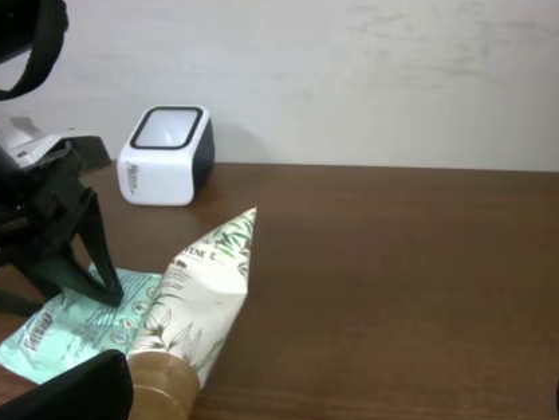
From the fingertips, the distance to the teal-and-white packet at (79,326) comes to 28 cm.
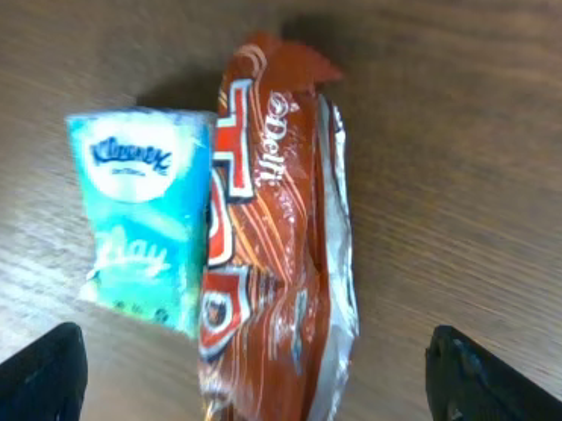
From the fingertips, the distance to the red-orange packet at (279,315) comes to 5 cm.
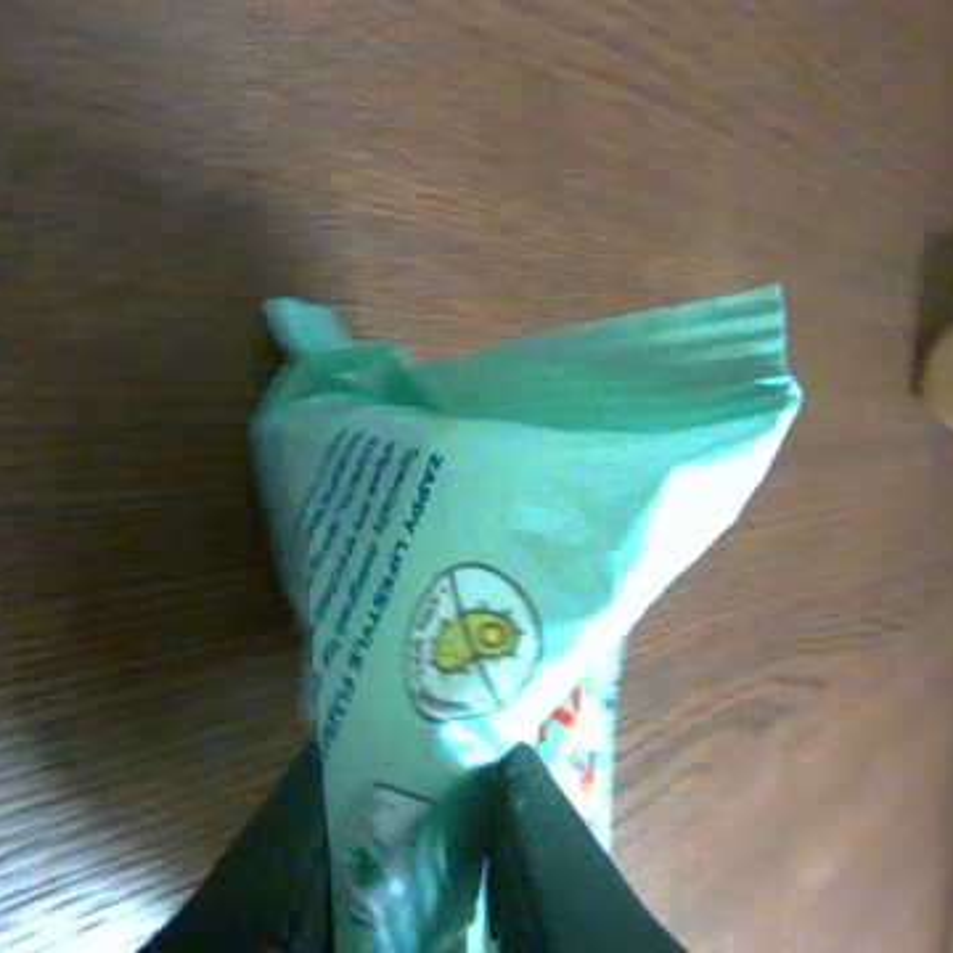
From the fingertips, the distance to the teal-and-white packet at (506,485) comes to 4 cm.
